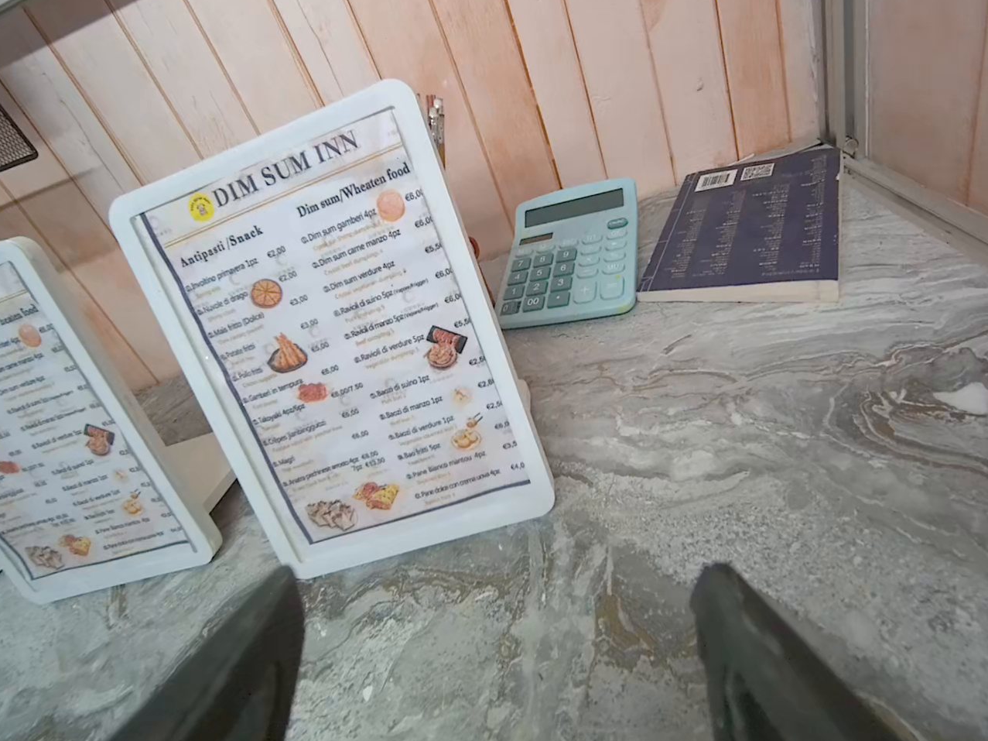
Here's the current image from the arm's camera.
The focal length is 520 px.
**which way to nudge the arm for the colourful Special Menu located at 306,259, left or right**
left

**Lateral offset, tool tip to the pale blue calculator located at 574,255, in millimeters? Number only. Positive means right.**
+56

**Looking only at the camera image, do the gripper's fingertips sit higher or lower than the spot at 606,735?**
higher

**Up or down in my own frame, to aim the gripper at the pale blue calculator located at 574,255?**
down

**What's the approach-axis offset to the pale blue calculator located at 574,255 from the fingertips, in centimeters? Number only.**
36.1

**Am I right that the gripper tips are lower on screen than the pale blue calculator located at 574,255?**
yes

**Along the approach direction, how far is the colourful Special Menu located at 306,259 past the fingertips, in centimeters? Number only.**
18.9

